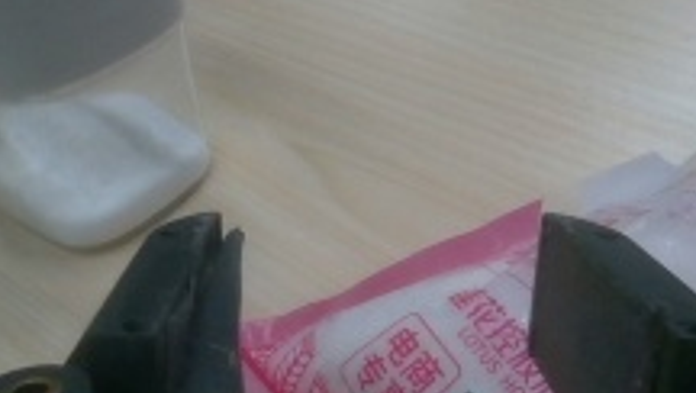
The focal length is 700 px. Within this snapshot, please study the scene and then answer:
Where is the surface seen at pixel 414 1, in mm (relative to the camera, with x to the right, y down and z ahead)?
(34, -102, 373)

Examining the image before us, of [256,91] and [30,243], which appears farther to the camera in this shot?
[256,91]

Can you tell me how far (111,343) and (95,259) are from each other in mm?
184

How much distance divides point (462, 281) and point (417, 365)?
26 millimetres

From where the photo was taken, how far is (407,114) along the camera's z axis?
30.0 centimetres

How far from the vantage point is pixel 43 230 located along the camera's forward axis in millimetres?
240

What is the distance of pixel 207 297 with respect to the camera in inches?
3.52

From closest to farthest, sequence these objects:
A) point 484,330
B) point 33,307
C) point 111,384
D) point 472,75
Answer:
point 111,384 → point 484,330 → point 33,307 → point 472,75

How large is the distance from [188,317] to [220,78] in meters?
0.254

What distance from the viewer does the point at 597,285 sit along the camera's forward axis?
8.4 cm

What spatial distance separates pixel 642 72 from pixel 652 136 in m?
0.047

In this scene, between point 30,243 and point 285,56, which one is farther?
point 285,56

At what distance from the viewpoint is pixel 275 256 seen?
0.241 meters

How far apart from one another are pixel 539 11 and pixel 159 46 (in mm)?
217

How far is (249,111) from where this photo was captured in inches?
11.94

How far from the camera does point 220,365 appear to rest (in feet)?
0.273

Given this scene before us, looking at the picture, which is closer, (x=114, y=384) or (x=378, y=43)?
(x=114, y=384)

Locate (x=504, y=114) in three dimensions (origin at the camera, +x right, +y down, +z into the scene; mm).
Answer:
(65, -34, 299)

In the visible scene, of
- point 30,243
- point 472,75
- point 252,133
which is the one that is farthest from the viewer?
point 472,75

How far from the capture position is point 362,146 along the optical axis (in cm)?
28.5

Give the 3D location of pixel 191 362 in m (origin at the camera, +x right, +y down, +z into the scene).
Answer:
(-0.018, 0.019, 0.080)

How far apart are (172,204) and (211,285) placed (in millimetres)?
176

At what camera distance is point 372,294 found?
18.2cm
